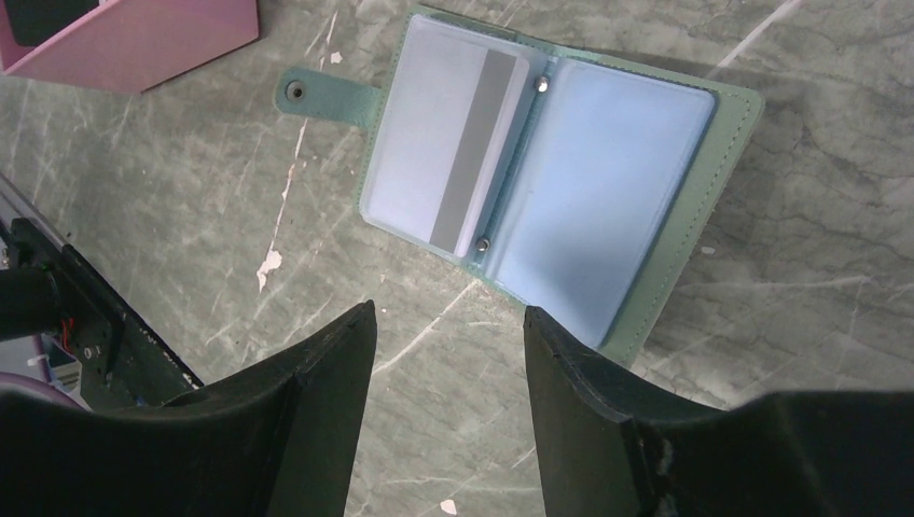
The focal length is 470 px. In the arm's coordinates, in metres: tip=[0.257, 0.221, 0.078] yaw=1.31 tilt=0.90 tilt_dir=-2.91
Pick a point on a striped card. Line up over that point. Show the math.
Striped card: at (458, 150)
Spot straight below the gripper: (517, 289)
Error right in the image ≈ -0.026 m
Error up in the image ≈ 0.058 m
Image right, in the arm's axes = (cos(yaw), sin(yaw)) = (cos(1.31), sin(1.31)) = (0.258, 0.966)
Image up, in the arm's axes = (-sin(yaw), cos(yaw)) = (-0.966, 0.258)
Move = error right × image right + error up × image up = -0.026 × (0.258, 0.966) + 0.058 × (-0.966, 0.258) = (-0.063, -0.010) m
Goal = tip + move = (0.257, 0.221) + (-0.063, -0.010) = (0.194, 0.211) m
Distance to move = √((-0.063)² + (-0.010)²) = 0.064 m
Lined up to begin with (within 0.02 m)? 0.064 ≥ 0.02, so no
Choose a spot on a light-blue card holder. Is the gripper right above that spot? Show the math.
Light-blue card holder: at (604, 183)
Spot straight below the gripper: (517, 289)
Error right in the image ≈ 0.036 m
Error up in the image ≈ 0.042 m
Image right, in the arm's axes = (cos(yaw), sin(yaw)) = (cos(1.31), sin(1.31)) = (0.258, 0.966)
Image up, in the arm's axes = (-sin(yaw), cos(yaw)) = (-0.966, 0.258)
Move = error right × image right + error up × image up = 0.036 × (0.258, 0.966) + 0.042 × (-0.966, 0.258) = (-0.031, 0.046) m
Goal = tip + move = (0.257, 0.221) + (-0.031, 0.046) = (0.226, 0.267) m
Distance to move = √((-0.031)² + 0.046²) = 0.055 m
Lined up (within 0.02 m)? 0.055 ≥ 0.02, so no
